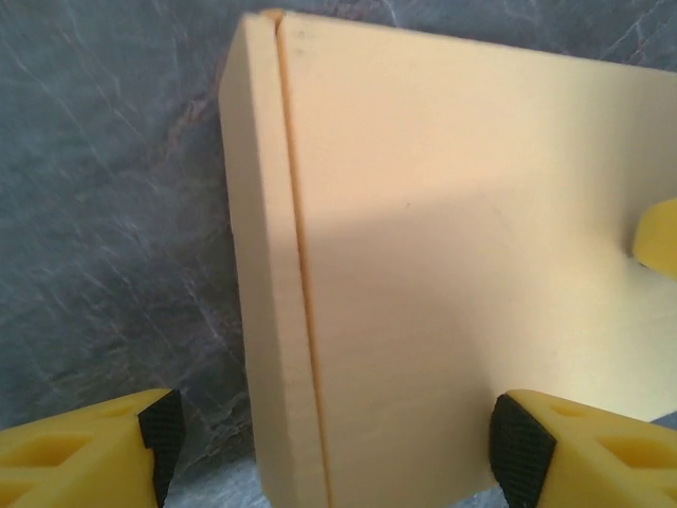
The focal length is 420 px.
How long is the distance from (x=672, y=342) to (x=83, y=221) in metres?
0.168

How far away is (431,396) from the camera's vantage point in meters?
0.089

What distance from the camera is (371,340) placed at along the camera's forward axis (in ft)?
0.273

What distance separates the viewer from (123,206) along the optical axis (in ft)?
0.340

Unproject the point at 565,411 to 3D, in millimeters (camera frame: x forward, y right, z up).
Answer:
(78, 44, -30)

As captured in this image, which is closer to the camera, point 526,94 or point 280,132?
point 280,132

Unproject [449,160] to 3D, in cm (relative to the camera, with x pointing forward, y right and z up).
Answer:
(9.3, 2.6, 2.1)

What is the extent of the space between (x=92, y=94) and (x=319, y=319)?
8.1 cm

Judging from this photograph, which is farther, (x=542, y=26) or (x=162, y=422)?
(x=542, y=26)

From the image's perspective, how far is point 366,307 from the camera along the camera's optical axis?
8.3cm

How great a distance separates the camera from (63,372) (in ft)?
0.315

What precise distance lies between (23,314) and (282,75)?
0.259 feet

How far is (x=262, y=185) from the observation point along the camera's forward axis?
0.076 m

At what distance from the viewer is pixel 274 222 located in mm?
76

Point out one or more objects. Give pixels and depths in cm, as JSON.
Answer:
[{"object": "box", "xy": [444, 265], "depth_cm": 9.1}]

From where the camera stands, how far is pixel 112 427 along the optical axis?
71mm
